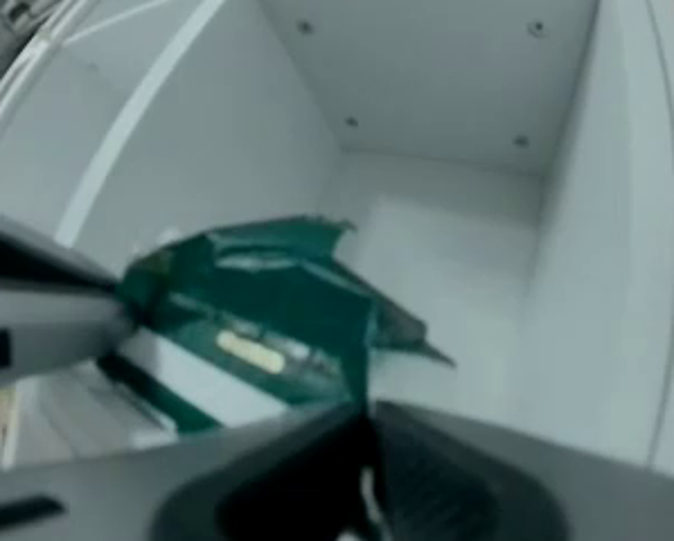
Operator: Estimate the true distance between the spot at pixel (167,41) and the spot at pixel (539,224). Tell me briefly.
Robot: About 452 mm, straight-line.
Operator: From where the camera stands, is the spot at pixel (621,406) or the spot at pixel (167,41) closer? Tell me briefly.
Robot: I'd say the spot at pixel (621,406).
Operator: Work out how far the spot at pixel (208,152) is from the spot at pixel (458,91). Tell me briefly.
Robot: Looks like 213 mm.
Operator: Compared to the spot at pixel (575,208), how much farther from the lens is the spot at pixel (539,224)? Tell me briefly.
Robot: by 134 mm
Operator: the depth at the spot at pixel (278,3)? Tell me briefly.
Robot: About 227 mm from the camera.
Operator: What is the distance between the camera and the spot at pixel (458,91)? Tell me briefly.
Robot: About 255 mm from the camera.
